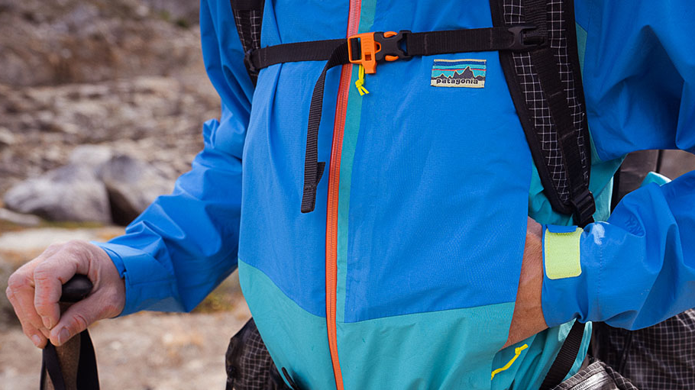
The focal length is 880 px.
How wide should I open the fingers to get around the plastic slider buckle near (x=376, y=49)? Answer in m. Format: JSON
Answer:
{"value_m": 0.034}
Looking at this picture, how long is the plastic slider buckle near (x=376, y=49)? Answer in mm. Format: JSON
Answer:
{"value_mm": 50}
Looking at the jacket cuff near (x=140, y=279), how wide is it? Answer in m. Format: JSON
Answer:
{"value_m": 0.097}
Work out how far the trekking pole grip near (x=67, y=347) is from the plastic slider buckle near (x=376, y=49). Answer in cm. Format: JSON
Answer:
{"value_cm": 49.8}
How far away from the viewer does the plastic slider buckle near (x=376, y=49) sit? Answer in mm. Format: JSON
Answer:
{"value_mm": 771}
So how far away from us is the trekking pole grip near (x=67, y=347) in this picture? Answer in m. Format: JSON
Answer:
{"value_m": 0.997}
